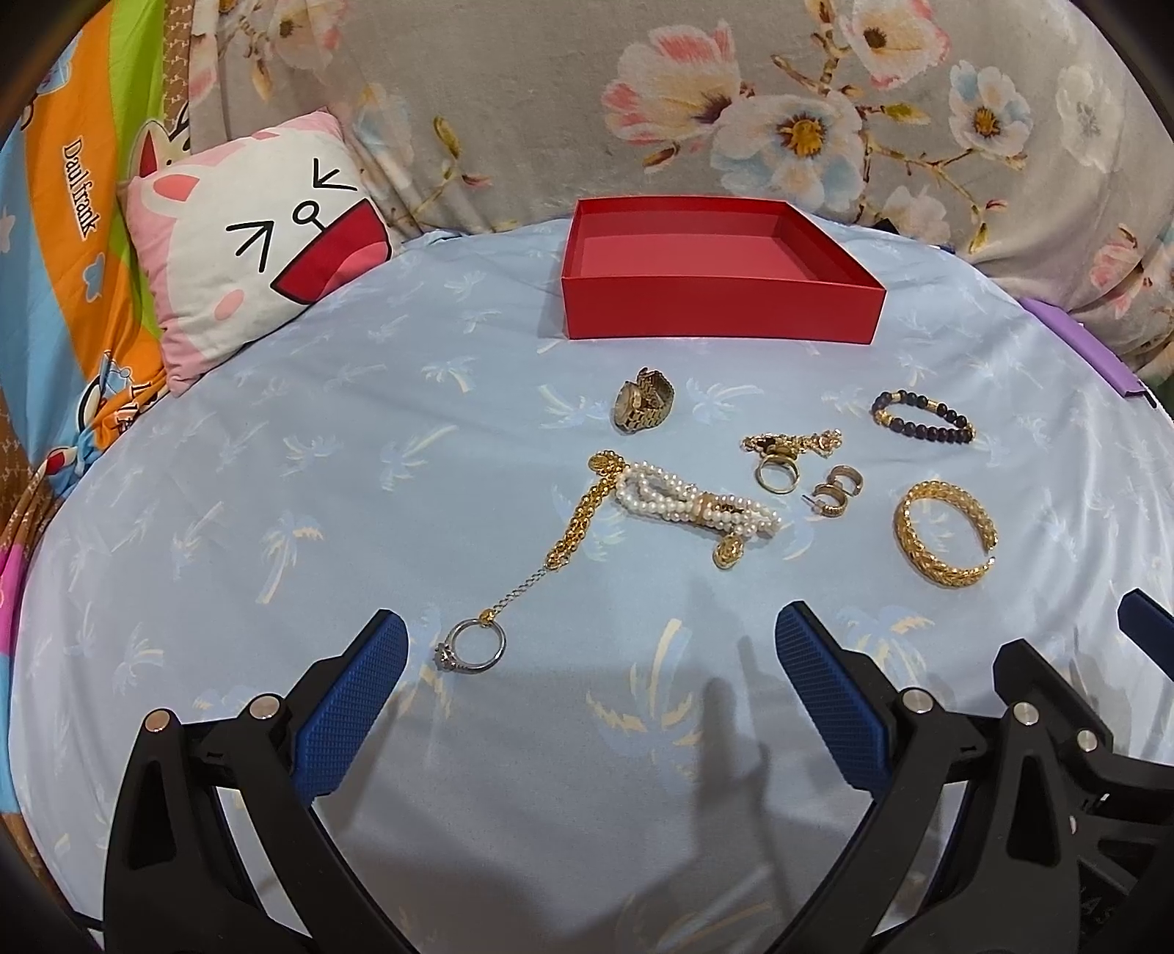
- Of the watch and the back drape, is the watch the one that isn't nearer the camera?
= no
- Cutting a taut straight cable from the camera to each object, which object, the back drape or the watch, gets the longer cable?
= the back drape
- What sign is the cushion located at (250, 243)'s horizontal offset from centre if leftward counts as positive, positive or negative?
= positive
